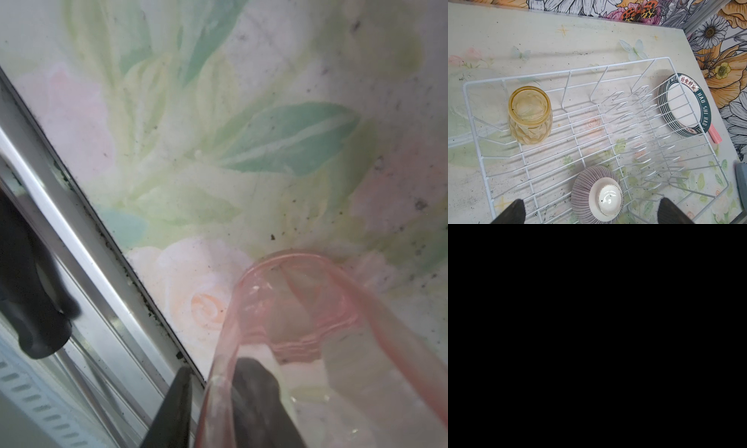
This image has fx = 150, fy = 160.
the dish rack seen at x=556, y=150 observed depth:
0.34 m
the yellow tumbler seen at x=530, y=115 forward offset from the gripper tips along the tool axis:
0.15 m
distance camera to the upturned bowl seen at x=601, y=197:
0.27 m
